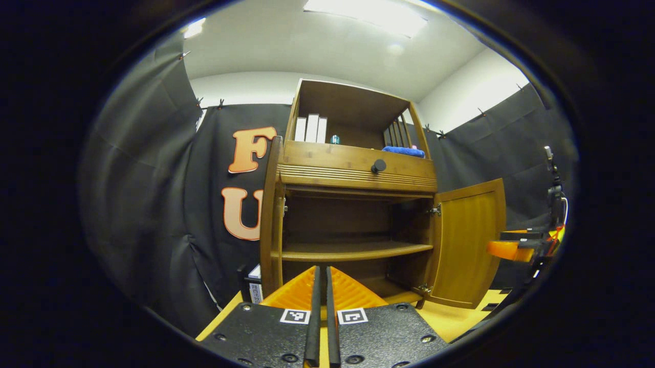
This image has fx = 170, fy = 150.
Input: I need to know if the spot at pixel (301, 299) is closer than 6.1 centimeters to the camera. True or false?
Output: false
Input: I need to know if the spot at pixel (286, 300) is closer than 3.1 centimeters to the camera. True or false?
Output: false
Input: I need to know if the spot at pixel (337, 75) is closer than 100 centimeters to the camera. True or false?
Output: false
Input: I need to know if the spot at pixel (282, 305) is closer than 20 centimeters to the camera. True or false?
Output: true
